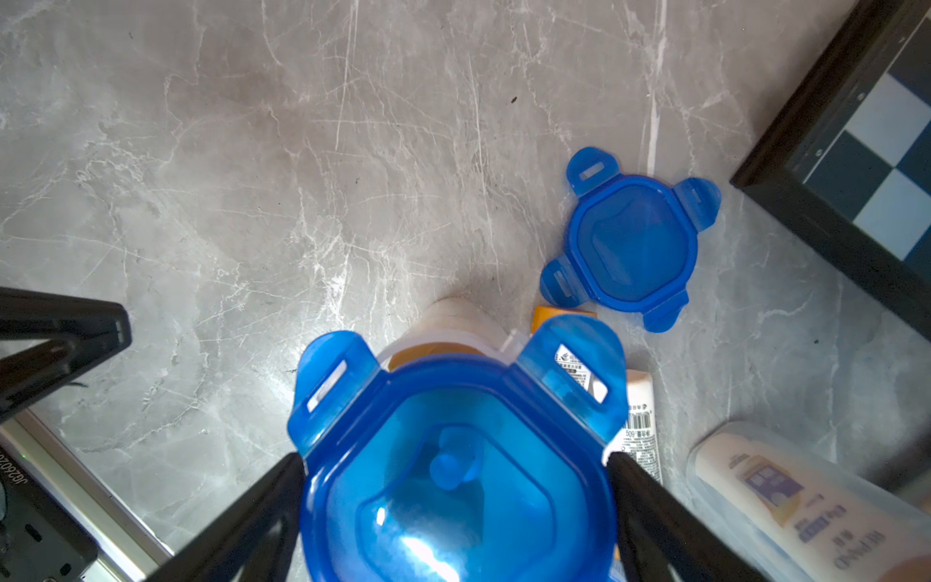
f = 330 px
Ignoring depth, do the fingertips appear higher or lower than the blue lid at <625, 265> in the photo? lower
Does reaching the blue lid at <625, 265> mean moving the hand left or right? right
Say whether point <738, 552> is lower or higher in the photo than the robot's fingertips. lower
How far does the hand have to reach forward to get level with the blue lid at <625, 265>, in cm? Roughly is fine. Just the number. 14
